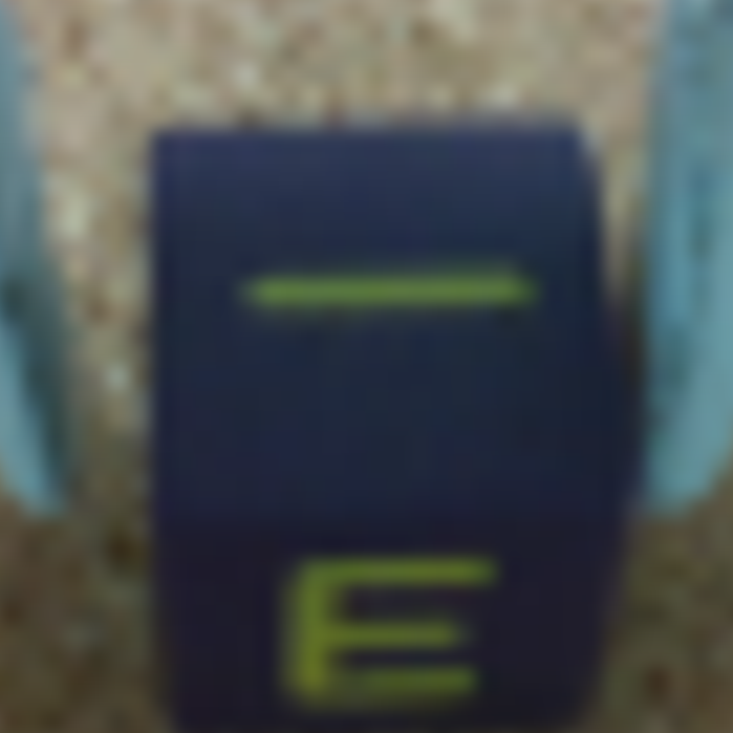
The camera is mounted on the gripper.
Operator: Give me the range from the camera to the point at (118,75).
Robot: Depth: 22.2 cm.
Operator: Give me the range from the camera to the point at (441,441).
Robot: Depth: 15.6 cm.
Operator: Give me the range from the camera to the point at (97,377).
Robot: Depth: 20.1 cm.
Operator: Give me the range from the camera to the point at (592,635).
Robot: Depth: 17.0 cm.
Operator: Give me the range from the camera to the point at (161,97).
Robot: Depth: 22.1 cm.
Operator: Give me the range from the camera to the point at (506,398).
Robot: Depth: 15.8 cm.
